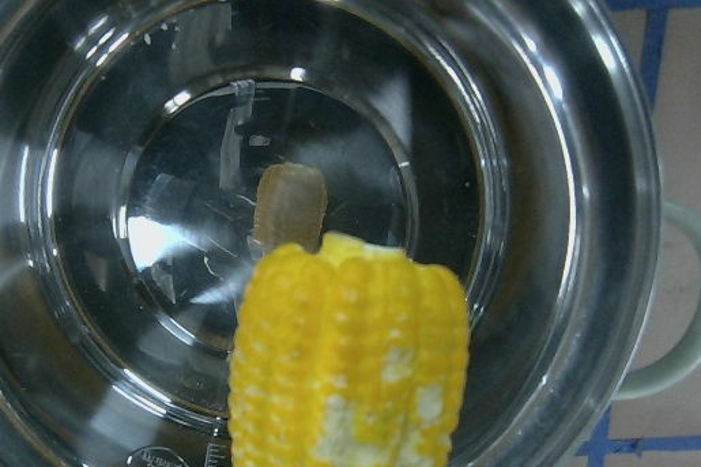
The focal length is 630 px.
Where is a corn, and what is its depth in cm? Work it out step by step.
Pixel: (349, 358)
Opposite edges: (228, 425), (444, 464)
Size in the image = sqrt((444 - 228)^2 + (464 - 425)^2) = 219 px
Physical size ≈ 4.6 cm
Depth = focal length * physical size / size in the image = 630 * 4.6 / 219 = 13.2 cm
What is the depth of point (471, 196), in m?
0.273
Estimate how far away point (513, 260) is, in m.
0.255
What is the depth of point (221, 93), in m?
0.269
